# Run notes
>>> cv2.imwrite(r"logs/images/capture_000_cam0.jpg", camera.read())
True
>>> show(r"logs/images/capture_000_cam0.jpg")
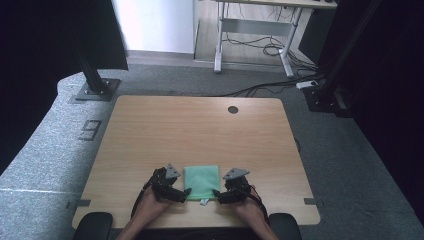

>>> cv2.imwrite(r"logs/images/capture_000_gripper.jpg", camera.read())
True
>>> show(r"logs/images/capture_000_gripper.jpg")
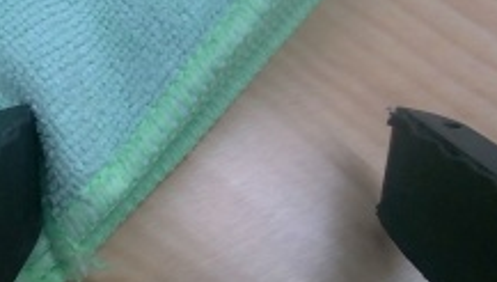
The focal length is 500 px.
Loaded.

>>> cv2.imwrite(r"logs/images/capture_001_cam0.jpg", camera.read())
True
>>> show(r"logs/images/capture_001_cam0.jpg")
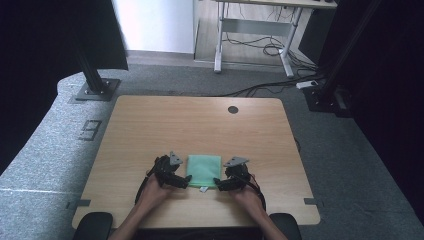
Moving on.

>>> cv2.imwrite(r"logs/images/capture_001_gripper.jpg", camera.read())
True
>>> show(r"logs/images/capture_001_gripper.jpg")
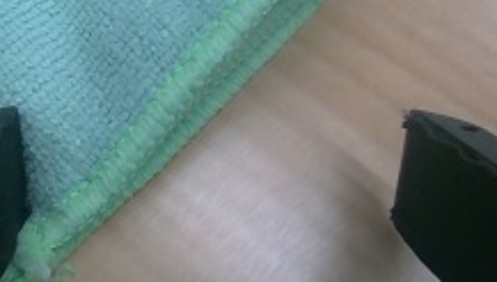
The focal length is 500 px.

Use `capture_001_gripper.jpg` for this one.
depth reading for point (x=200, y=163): 0.111 m
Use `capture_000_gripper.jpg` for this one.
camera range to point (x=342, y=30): 0.129 m
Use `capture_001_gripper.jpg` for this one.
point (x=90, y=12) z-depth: 0.089 m
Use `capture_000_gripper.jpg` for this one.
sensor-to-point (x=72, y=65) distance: 0.091 m
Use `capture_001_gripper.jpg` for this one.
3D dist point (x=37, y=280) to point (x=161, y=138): 0.038 m
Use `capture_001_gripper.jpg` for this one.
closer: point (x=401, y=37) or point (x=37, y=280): point (x=37, y=280)
